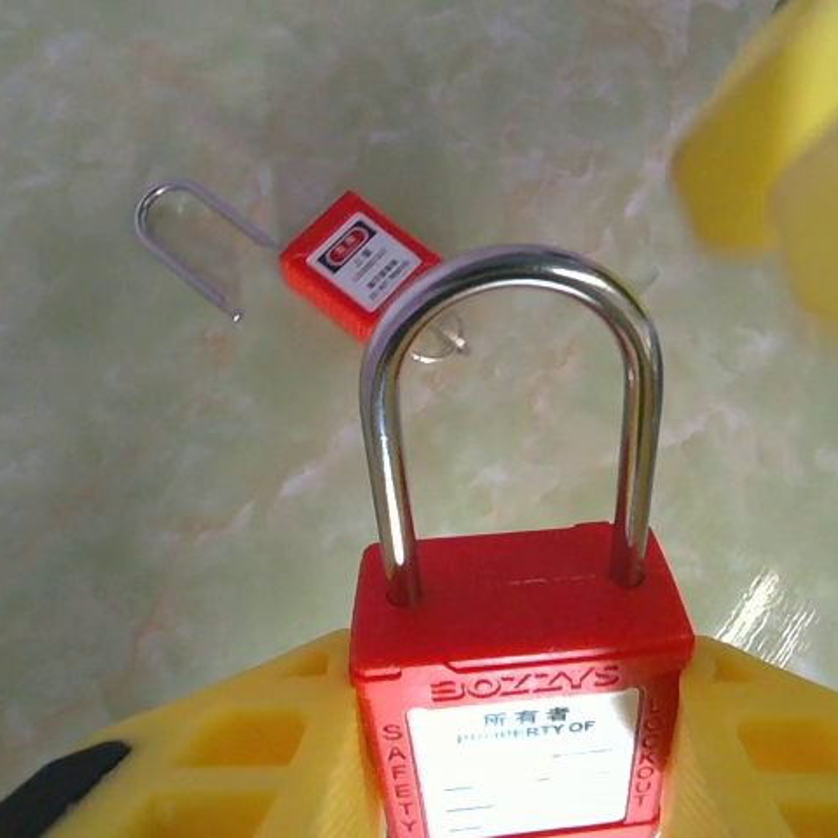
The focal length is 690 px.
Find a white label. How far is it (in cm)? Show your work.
Location: (505, 767)
Endpoints: (417, 775), (633, 756)
Apparent size = sqrt((633 - 417)^2 + (775 - 756)^2) = 217 px
Physical size: about 2.5 cm
Depth = focal length * physical size / apparent size = 690 * 2.5 / 217 = 7.9 cm
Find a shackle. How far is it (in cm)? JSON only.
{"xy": [521, 266], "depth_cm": 6.6}
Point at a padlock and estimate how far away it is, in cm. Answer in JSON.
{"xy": [517, 676], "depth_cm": 7.4}
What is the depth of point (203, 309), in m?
0.246
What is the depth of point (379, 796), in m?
0.078
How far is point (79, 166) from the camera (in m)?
0.252
